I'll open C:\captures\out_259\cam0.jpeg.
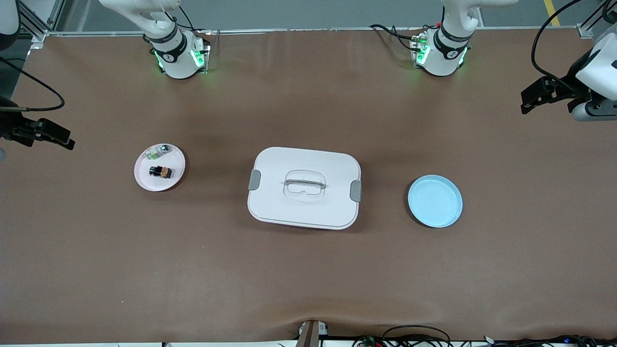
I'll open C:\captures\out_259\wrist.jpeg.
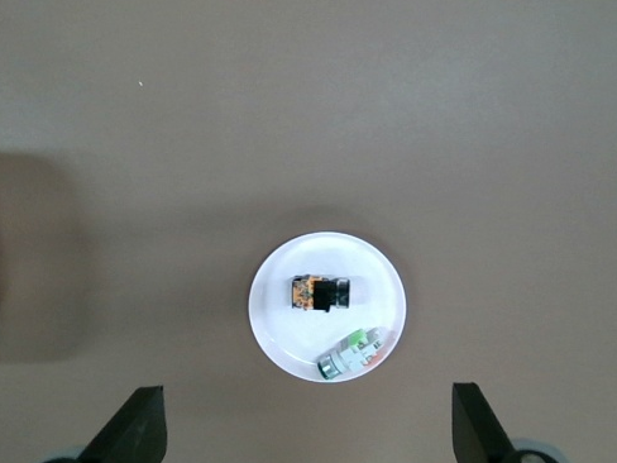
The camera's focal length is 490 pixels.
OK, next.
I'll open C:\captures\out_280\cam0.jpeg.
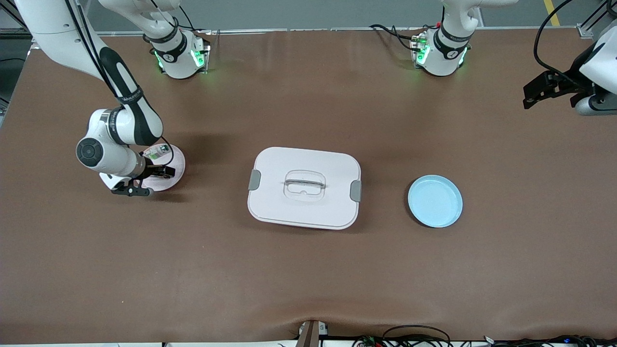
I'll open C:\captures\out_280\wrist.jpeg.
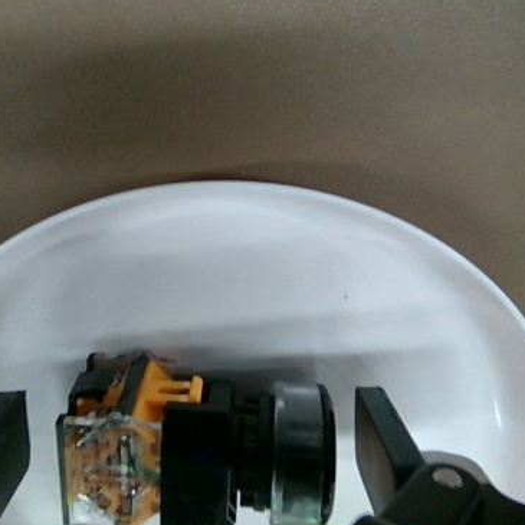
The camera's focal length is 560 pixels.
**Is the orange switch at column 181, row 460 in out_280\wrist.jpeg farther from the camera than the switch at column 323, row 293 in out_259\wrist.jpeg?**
No.

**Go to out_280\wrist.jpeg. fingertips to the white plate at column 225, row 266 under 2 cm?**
No.

